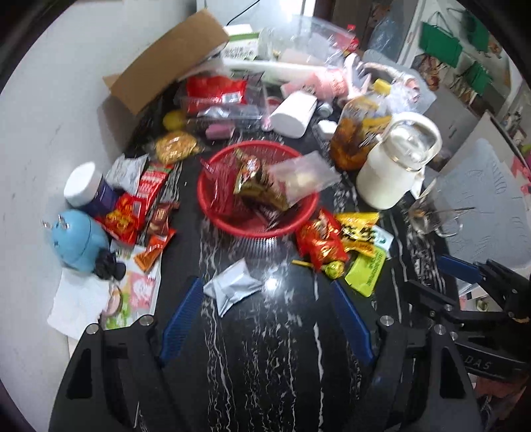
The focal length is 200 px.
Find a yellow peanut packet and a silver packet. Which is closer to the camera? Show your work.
Yellow peanut packet: at (359, 229), depth ≈ 29.7 cm
Silver packet: at (232, 289), depth ≈ 24.6 cm
Comparison: 24.6 < 29.7
Closer to the camera: silver packet
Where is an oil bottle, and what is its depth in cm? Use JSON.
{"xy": [358, 132], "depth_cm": 30.5}
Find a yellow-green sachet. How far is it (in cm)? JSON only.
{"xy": [365, 272], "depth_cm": 29.0}
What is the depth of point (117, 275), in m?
0.253
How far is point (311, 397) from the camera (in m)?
0.205
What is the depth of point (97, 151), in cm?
29.8
